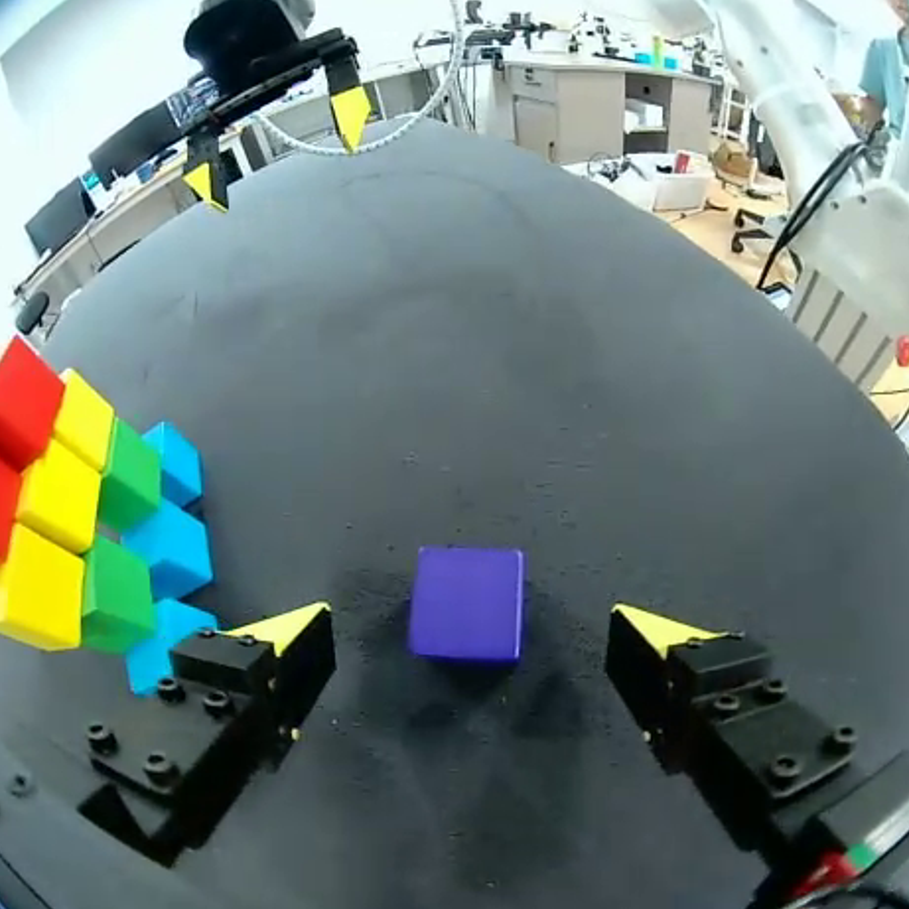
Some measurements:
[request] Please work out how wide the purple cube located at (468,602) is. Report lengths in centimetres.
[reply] ~3.0 centimetres
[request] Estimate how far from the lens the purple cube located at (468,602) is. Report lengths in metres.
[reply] ~0.104 metres
